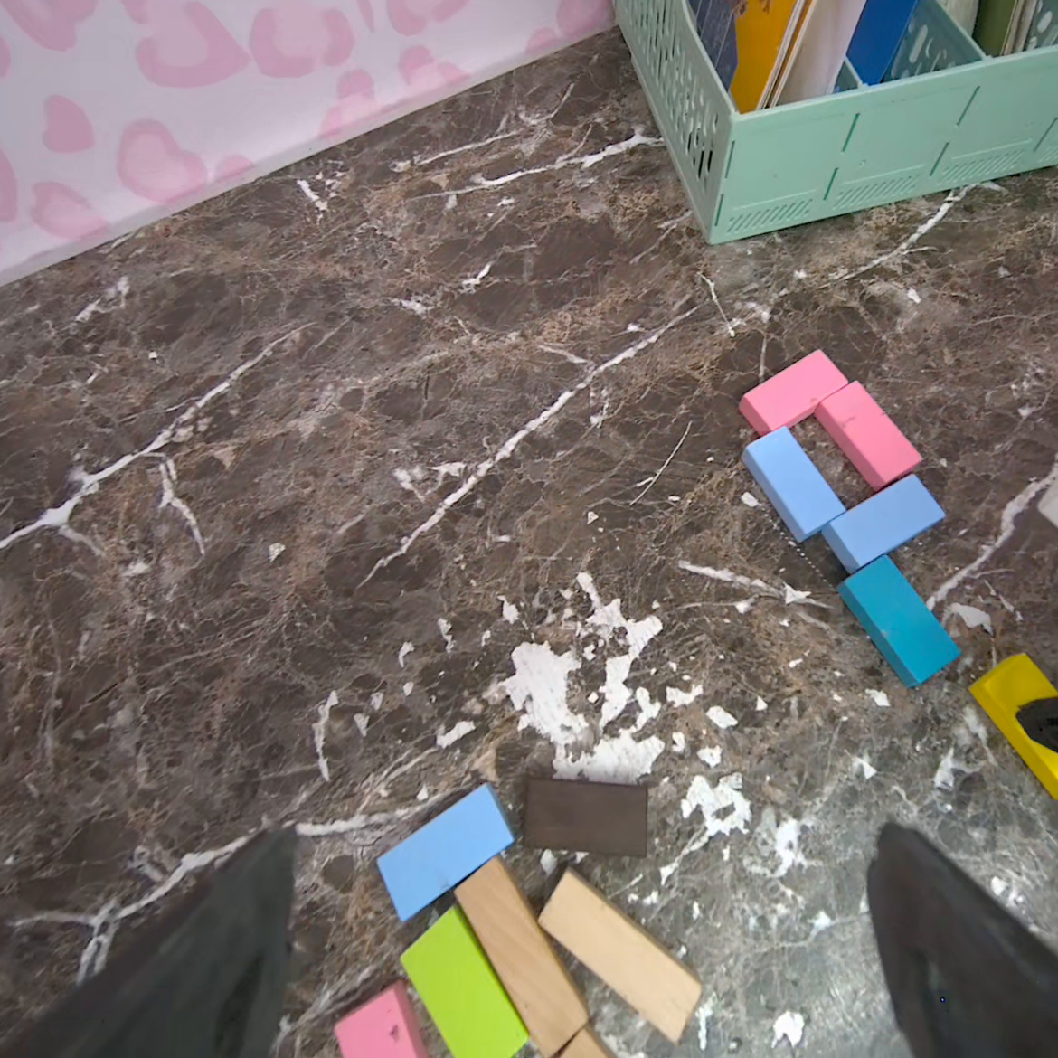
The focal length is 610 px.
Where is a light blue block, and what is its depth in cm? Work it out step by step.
Location: (466, 836)
Opposite edges: (426, 825), (464, 878)
Apparent size = sqrt((464 - 426)^2 + (878 - 825)^2) = 65 px
Actual size ≈ 2.9 cm
Distance = focal length * actual size / apparent size = 610 * 2.9 / 65 = 27.2 cm
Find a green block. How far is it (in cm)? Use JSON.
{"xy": [448, 968], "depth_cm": 27.3}
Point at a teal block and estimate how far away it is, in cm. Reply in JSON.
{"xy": [882, 599], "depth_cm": 33.0}
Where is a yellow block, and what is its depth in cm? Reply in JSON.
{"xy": [1014, 682], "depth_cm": 31.6}
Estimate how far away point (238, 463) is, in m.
0.387
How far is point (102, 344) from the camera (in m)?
0.424
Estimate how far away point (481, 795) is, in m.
0.298
